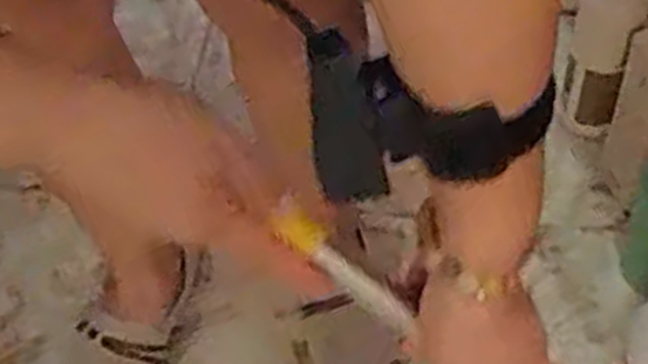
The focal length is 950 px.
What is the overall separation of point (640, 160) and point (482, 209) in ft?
1.82

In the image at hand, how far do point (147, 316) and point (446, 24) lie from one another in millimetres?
624

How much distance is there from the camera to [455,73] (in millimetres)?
359

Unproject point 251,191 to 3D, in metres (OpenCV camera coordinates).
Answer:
(-0.031, 0.004, 0.431)

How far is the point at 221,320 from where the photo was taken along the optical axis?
0.91m

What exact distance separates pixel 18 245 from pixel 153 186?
62.6cm

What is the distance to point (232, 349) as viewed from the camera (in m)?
0.90

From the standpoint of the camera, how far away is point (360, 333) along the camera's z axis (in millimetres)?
883

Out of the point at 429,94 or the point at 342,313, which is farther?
the point at 342,313

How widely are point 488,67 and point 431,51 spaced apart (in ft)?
0.08

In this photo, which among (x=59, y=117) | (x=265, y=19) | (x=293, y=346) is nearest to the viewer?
(x=59, y=117)

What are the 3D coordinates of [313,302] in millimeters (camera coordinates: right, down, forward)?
(-8, 111, 902)

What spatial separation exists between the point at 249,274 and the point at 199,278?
4.5cm

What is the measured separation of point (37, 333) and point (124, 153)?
60.1cm

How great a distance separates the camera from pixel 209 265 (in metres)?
0.92

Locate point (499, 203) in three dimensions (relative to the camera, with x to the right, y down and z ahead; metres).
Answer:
(0.074, 0.009, 0.398)

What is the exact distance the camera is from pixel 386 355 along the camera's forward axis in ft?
2.86

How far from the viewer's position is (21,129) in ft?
1.23

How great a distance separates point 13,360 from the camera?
0.94 metres

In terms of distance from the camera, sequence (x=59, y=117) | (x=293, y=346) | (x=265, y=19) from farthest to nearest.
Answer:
(x=293, y=346) → (x=265, y=19) → (x=59, y=117)

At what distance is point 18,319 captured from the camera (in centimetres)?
95.6

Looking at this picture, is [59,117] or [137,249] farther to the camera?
[137,249]
